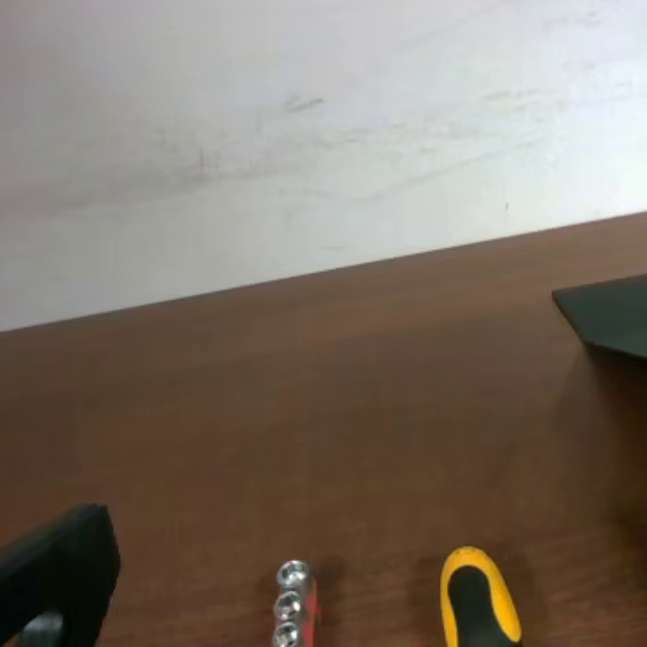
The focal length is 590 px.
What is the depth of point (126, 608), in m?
0.295
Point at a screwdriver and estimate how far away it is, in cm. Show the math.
Position in the image: (478, 613)
Edge pixels: (441, 596), (511, 596)
Span in pixels = 511 - 441 = 70 px
Real span ~ 2.9 cm
Distance from the camera = focal length * real span / span in pixels = 590 * 2.9 / 70 = 24.4 cm
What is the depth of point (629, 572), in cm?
26.9
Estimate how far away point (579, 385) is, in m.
0.394
